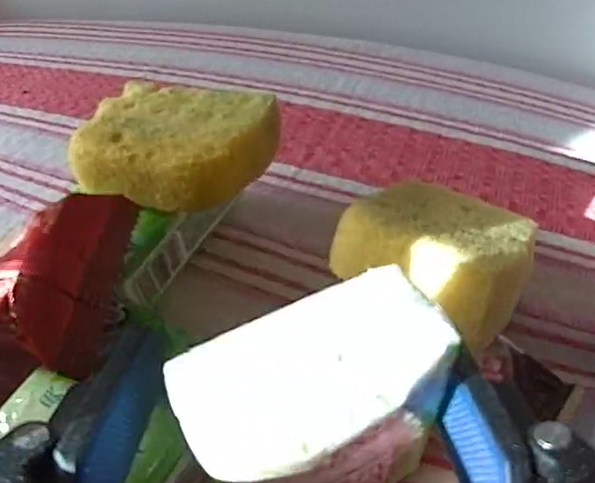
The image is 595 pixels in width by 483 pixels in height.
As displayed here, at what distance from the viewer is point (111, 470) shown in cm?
8.2

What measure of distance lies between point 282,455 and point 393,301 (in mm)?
35

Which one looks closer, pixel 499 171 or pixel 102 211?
pixel 102 211

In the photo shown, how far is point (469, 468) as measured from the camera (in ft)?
0.27

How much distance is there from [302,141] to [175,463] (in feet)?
0.55

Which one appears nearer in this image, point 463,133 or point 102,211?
point 102,211

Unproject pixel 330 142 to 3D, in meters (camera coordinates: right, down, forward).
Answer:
(0.016, -0.047, 0.240)

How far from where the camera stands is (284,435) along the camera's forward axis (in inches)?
3.04

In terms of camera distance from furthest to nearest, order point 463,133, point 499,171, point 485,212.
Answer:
point 463,133 > point 499,171 > point 485,212

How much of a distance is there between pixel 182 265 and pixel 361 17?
228 mm

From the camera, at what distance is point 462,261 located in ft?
0.40

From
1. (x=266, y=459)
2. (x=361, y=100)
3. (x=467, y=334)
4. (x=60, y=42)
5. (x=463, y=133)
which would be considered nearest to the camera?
(x=266, y=459)

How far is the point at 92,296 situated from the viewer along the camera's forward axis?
130 millimetres

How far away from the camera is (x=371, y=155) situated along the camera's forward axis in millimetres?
232

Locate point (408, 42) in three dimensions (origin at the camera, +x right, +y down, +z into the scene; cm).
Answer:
(7.6, -13.4, 32.3)

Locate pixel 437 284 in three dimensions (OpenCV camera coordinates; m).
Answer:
(0.035, 0.011, 0.126)

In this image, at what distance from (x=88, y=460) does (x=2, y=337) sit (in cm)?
6.4

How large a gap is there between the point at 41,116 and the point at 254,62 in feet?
0.44

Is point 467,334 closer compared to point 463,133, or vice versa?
point 467,334

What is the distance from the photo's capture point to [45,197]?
0.22 metres

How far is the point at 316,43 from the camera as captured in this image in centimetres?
32.0

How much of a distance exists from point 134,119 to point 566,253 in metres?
0.17

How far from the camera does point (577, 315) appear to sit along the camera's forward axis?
0.540ft
